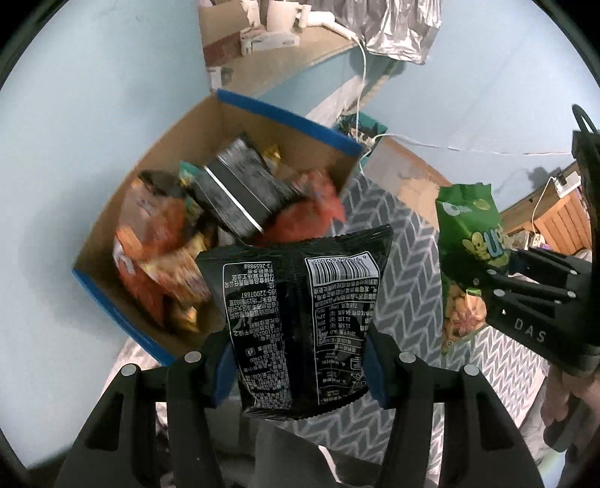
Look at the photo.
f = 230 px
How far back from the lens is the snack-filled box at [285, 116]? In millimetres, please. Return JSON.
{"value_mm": 253}

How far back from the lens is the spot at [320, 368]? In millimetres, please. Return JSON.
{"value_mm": 94}

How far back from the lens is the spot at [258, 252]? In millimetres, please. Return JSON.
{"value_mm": 98}

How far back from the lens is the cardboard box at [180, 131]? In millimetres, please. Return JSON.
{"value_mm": 241}

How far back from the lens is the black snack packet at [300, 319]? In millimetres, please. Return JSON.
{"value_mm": 90}

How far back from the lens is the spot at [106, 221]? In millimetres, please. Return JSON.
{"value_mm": 192}

